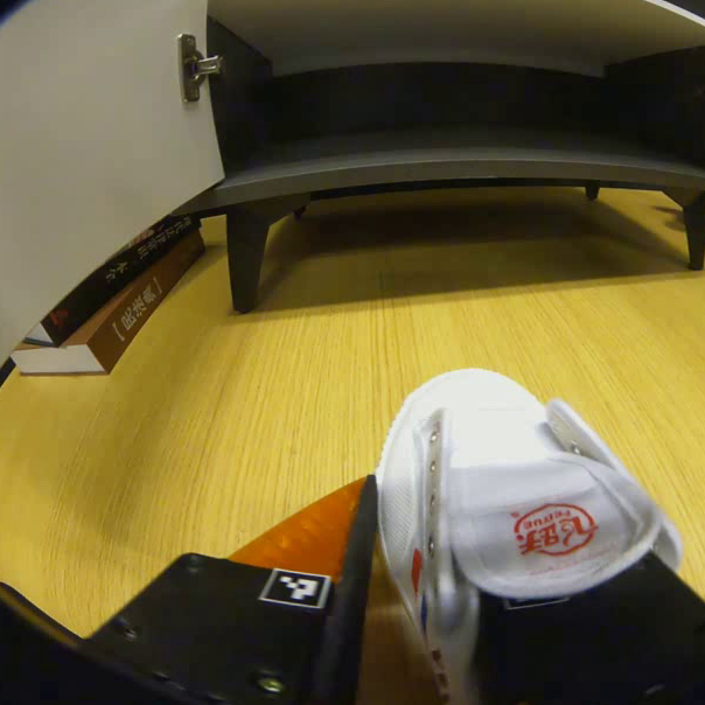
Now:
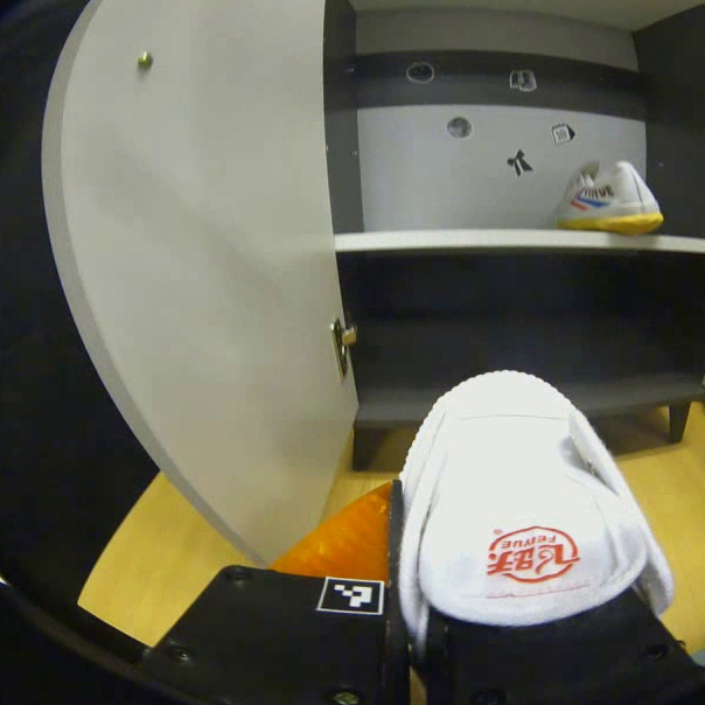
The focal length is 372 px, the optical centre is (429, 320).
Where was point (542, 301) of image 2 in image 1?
[494, 120]
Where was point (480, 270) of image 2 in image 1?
[413, 84]
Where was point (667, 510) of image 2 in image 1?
out of view
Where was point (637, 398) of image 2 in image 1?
[649, 169]
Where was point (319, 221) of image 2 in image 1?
out of view
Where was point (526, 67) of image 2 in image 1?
out of view
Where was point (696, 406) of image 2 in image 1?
out of view
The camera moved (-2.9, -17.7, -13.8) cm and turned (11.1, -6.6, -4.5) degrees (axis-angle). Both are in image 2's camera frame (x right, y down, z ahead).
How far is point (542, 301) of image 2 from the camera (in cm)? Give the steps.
Match in image 1: (494, 120)
Lens distortion: too large to triangulate
Estimated depth: about 61.7 cm
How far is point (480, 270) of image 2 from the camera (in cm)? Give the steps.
Match in image 1: (413, 84)
Lens distortion: too large to triangulate
Estimated depth: about 60.0 cm
